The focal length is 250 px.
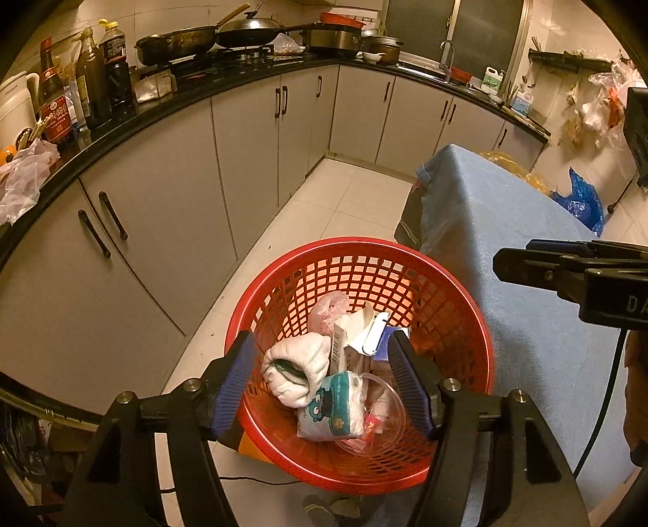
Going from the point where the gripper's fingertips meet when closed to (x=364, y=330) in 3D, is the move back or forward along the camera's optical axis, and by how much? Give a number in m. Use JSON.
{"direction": "forward", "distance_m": 0.076}

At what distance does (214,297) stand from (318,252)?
2.681ft

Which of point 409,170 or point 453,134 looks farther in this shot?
point 409,170

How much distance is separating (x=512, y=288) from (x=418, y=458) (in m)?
0.21

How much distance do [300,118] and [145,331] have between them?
3.556 ft

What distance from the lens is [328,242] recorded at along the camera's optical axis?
0.22 metres

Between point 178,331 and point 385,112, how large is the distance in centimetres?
158.3

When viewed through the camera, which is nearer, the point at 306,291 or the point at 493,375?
the point at 493,375

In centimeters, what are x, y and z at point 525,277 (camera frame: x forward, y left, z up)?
(14.4, -15.3, -0.6)

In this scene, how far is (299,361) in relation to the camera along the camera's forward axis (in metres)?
0.17

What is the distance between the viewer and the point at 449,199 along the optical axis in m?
0.37

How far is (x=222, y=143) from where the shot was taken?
0.62 metres

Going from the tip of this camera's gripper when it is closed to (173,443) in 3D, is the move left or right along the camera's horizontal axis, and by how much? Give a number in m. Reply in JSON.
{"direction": "left", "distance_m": 0.040}

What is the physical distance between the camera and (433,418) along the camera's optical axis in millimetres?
63

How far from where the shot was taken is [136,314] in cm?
50.7

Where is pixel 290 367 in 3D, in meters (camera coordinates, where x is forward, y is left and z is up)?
(0.185, 0.026, -0.077)

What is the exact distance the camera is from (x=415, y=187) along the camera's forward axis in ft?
2.04

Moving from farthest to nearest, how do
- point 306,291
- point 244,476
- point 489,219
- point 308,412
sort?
point 244,476, point 489,219, point 306,291, point 308,412

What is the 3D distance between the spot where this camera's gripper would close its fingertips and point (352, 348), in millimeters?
74

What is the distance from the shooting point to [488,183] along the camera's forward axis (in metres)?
0.37

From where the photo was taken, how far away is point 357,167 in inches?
65.25

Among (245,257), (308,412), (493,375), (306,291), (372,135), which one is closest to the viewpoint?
(493,375)

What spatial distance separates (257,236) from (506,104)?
1970 millimetres

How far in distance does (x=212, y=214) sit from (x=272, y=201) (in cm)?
45.8

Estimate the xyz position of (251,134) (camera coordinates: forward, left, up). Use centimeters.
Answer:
(73.9, 24.3, 45.8)

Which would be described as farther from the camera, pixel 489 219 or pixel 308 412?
pixel 489 219

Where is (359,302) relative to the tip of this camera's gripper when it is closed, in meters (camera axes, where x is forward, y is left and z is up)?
(0.143, -0.040, -0.002)
